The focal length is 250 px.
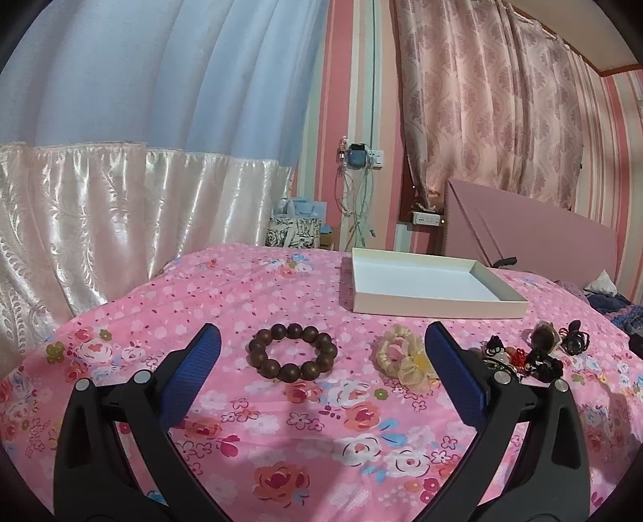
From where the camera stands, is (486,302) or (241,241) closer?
(486,302)

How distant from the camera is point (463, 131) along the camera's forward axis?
1055 millimetres

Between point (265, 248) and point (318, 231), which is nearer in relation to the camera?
point (265, 248)

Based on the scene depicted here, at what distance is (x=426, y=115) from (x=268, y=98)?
836 millimetres

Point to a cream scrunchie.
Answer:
(402, 355)

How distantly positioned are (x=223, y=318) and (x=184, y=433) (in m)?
0.177

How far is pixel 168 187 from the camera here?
0.397 meters

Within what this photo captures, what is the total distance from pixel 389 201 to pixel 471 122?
67.8 centimetres

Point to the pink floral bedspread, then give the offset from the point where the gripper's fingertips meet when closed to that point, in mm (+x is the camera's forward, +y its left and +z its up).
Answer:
(321, 421), offset (42, -1, -103)

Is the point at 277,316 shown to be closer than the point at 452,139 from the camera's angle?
Yes

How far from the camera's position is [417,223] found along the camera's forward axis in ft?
3.977

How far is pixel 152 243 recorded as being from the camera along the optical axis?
0.399 meters

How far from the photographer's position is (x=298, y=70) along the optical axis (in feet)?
2.357

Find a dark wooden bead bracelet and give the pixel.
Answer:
(293, 352)

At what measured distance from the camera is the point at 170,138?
0.368 metres

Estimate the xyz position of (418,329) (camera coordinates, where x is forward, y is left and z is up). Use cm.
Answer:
(31.8, -13.6, -10.3)

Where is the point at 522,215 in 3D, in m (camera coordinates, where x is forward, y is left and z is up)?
(1.067, -1.158, 0.232)

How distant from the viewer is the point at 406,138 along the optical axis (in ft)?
3.620

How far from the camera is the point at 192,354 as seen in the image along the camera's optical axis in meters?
0.078

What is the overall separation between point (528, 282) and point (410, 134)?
0.903m
